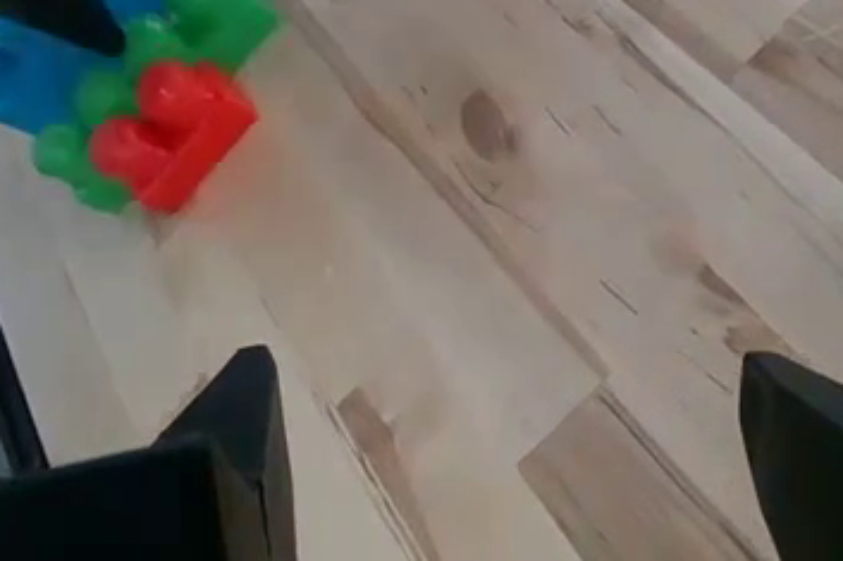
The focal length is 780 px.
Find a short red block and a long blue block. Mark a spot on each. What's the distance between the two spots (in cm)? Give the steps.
Short red block: pixel (154, 151), depth ≈ 32.1 cm
Long blue block: pixel (22, 68), depth ≈ 36.1 cm
Gap in the image plane ≈ 9.4 cm
Depth gap = 36.1 - 32.1 = 4.0 cm
Distance = sqrt(gap in the image plane^2 + depth gap^2) = sqrt(9.4^2 + 4.0^2) = 10.2 cm
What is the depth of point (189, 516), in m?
0.049
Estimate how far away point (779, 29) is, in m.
0.243
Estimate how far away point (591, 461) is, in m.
0.236
